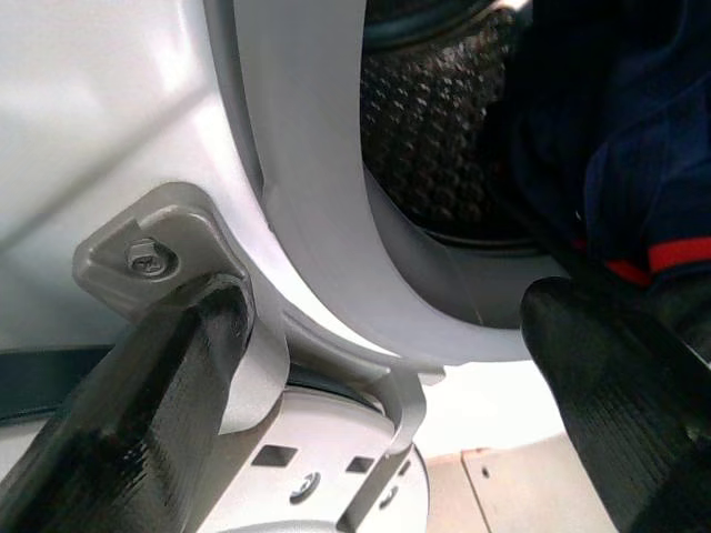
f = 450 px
Along the optical axis, what's the offset from the spot at pixel (154, 245) to the spot at pixel (614, 140)? Answer in a sentence. The difference in camera distance, the spot at pixel (614, 140) minus the spot at pixel (154, 245), is 10.9cm.
Do you have the metal door hinge in sight? (yes/no) yes
what depth is the spot at pixel (600, 192) at
Answer in a sentence. Looking through the camera, the spot at pixel (600, 192) is about 22.7cm away.
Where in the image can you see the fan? I can't spot any fan.
